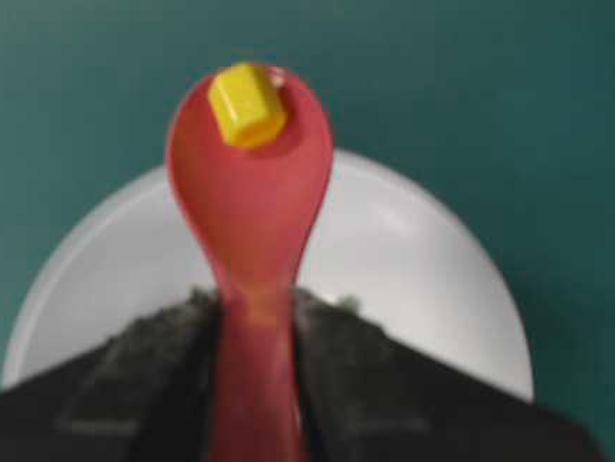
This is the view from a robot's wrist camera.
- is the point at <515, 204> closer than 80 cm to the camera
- yes
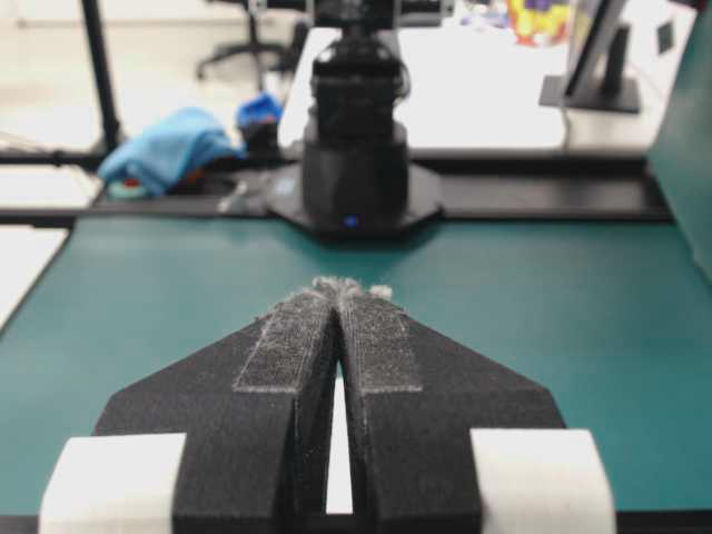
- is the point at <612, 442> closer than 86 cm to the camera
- yes
